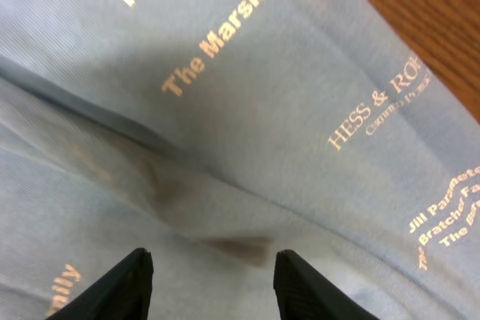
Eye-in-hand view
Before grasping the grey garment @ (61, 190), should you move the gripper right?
Nope
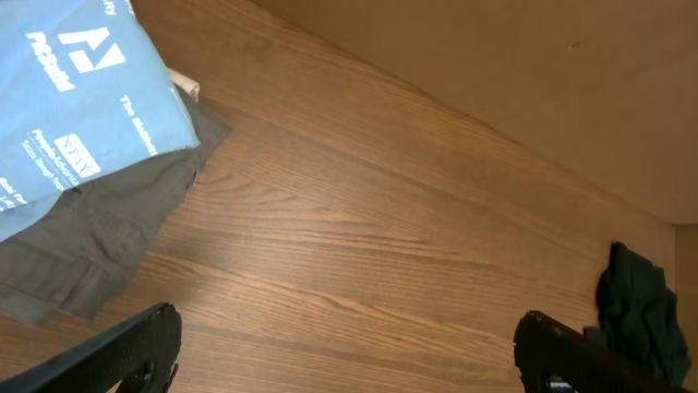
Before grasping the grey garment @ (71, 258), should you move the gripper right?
Nope
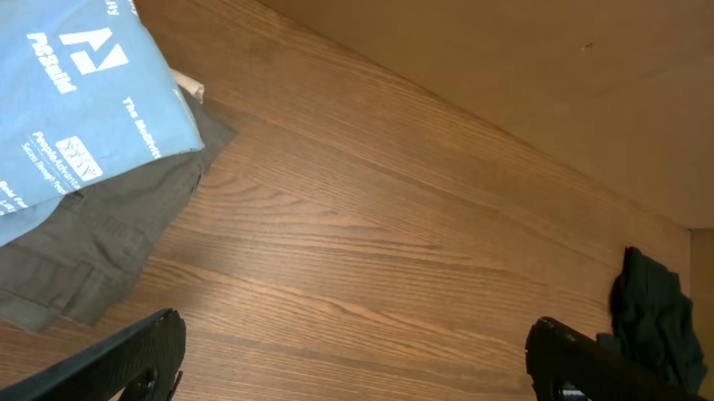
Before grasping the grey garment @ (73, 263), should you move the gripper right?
Nope
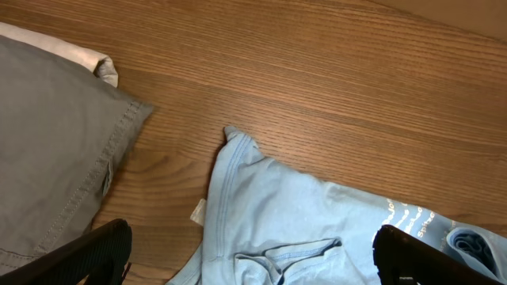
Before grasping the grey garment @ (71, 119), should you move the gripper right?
Nope
